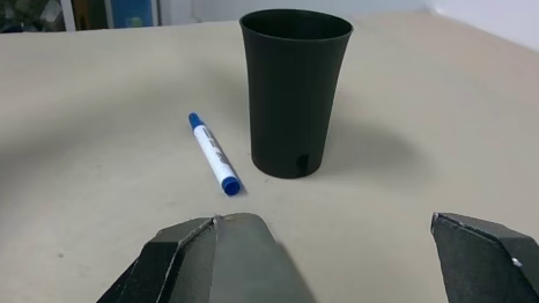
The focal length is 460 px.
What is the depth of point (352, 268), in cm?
27.3
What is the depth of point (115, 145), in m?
0.380
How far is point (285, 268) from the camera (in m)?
0.256
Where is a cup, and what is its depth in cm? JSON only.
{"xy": [294, 94], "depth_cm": 30.7}
